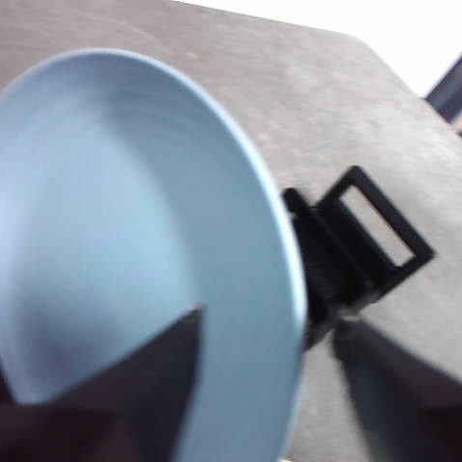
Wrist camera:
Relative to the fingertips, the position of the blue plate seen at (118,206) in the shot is higher.
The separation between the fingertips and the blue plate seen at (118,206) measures 9.9 cm.
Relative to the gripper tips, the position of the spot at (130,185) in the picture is higher.
